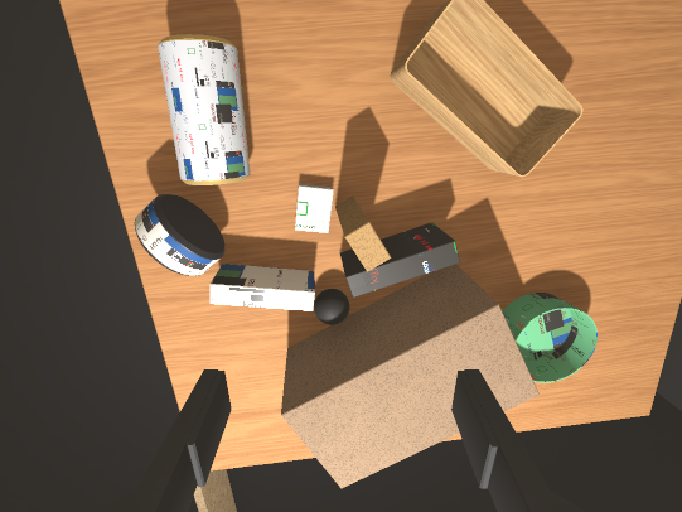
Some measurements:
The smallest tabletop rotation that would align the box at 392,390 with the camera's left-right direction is 29°.
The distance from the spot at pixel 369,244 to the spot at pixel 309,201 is 4.3 inches.
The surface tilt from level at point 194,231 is 90°.
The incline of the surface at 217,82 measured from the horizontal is 36°.
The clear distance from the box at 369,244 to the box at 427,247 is 0.7 inches.
